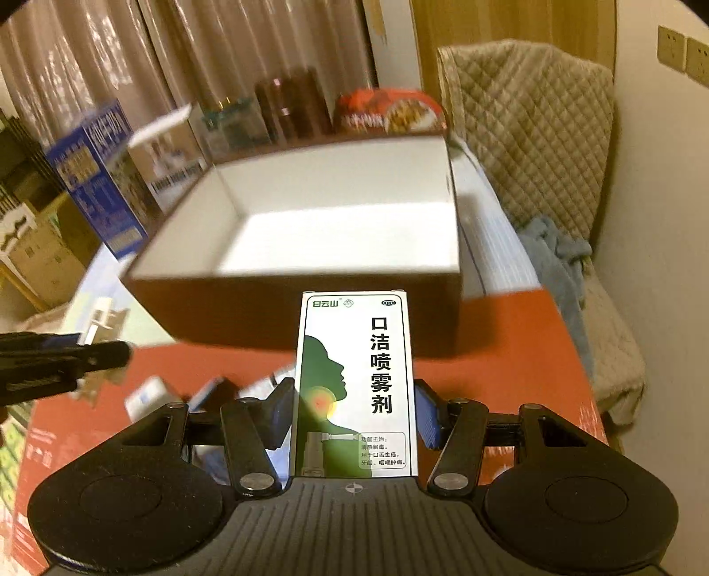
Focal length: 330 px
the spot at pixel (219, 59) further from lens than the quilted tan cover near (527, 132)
yes

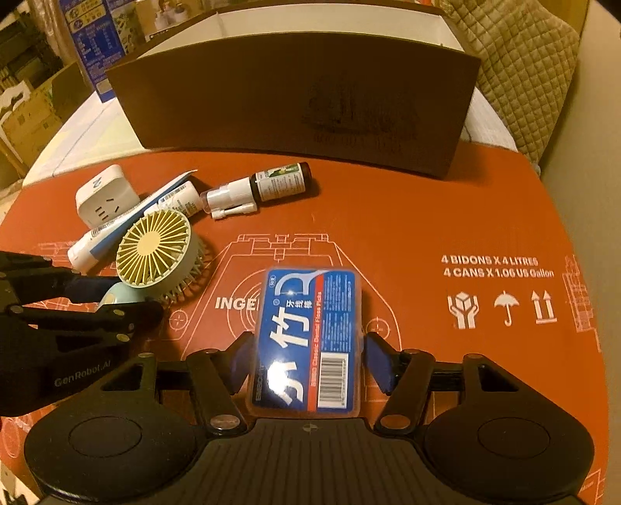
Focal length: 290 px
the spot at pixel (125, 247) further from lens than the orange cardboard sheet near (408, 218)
no

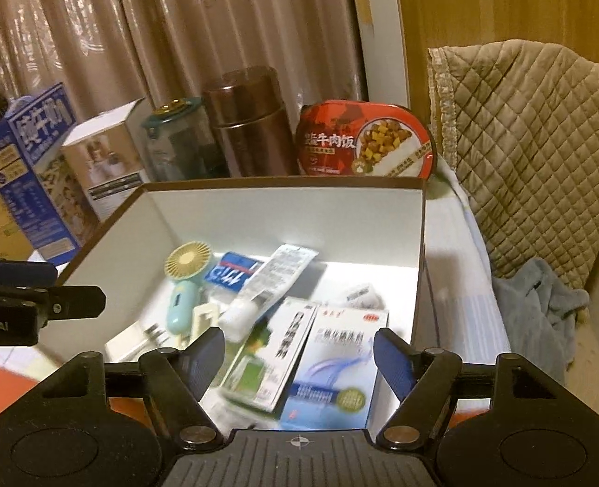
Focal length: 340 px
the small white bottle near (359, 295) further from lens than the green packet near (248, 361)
yes

